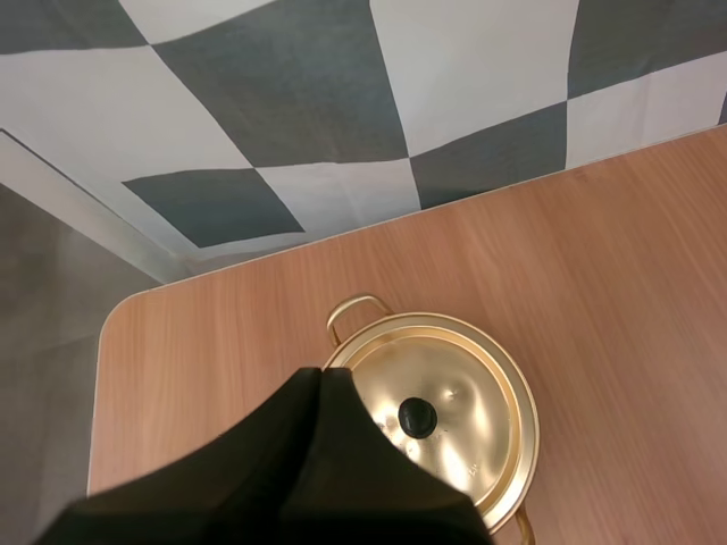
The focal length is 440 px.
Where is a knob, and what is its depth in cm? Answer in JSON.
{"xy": [418, 418], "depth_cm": 29.9}
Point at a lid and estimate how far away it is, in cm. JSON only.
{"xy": [471, 403], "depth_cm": 32.5}
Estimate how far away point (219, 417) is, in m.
0.436
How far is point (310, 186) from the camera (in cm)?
47.7
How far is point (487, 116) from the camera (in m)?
0.408
